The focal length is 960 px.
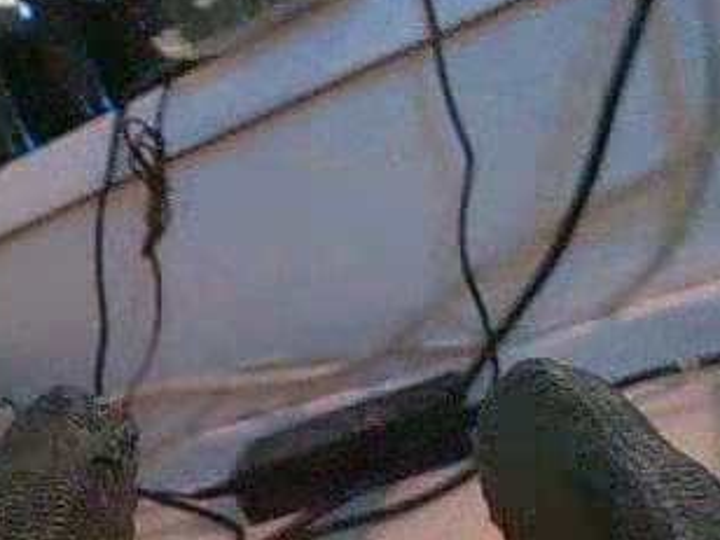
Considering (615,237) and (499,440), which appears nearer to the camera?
(499,440)

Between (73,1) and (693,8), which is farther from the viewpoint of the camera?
(73,1)

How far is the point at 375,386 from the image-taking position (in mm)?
530

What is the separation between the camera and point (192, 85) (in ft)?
1.657

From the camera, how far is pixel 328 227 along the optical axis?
51.7cm

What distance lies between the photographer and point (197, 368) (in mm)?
564

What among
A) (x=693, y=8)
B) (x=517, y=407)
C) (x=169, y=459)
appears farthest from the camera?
(x=169, y=459)

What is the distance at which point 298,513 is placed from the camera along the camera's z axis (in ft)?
1.628

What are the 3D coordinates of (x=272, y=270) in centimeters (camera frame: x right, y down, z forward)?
(-5.1, 0.1, 53.3)

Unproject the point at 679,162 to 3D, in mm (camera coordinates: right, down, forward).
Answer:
(149, -49, 469)

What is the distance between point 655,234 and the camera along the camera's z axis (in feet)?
1.590

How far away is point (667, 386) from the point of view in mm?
478

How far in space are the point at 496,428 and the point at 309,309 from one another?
43.2cm

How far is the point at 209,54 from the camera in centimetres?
47.7

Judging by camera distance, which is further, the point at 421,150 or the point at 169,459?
the point at 169,459

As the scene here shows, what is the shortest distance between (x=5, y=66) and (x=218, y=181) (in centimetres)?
20.0

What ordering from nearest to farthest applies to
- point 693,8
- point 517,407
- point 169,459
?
point 517,407, point 693,8, point 169,459

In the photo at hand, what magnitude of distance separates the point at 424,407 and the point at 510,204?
0.111m

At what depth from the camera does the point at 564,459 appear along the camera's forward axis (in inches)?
3.38

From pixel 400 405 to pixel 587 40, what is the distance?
0.656 feet

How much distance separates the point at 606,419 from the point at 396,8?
1.348 feet

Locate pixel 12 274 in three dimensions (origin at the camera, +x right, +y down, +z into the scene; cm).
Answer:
(-22.7, 0.3, 59.2)

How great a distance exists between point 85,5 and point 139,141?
0.476 ft
